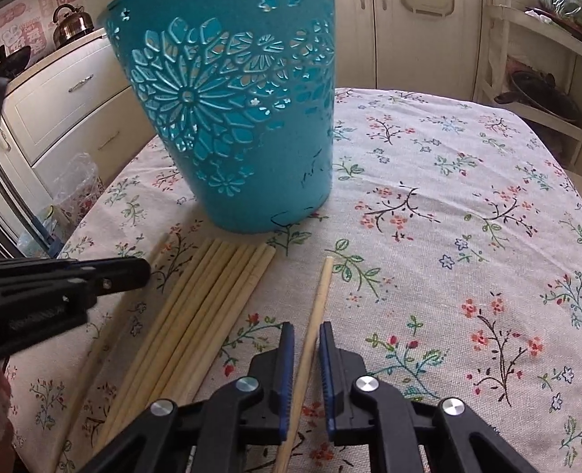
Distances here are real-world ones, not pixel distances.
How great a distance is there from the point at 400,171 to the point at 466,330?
0.13 meters

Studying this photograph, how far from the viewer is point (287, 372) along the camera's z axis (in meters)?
0.08

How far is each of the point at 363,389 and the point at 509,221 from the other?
164 millimetres

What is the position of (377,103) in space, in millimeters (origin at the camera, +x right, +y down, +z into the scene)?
(99, -161, 291)

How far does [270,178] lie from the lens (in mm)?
147

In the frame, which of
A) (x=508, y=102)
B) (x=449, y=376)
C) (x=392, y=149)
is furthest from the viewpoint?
(x=508, y=102)

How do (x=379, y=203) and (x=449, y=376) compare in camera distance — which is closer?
(x=449, y=376)

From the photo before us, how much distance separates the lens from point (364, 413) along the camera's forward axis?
6.5 centimetres

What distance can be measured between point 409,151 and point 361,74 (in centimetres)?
86.6

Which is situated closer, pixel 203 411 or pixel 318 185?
pixel 203 411

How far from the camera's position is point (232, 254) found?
0.17 metres

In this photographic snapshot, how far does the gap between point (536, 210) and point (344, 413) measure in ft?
0.68

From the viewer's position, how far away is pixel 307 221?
17.9cm

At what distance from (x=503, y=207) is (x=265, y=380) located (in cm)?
19.6

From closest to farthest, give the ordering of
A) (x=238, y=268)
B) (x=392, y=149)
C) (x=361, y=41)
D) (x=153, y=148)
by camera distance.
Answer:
(x=238, y=268), (x=392, y=149), (x=153, y=148), (x=361, y=41)

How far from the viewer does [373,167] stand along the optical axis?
20.7cm

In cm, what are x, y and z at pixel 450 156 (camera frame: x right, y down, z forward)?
(13.8, -7.4, 20.7)

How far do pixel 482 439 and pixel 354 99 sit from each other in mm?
343

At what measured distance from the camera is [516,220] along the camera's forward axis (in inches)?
5.87

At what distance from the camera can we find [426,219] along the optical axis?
0.16m

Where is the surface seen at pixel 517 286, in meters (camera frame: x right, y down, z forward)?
(0.130, 0.025, 0.118)

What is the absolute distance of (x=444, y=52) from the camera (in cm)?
67.4

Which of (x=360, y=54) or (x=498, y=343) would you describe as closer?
(x=498, y=343)
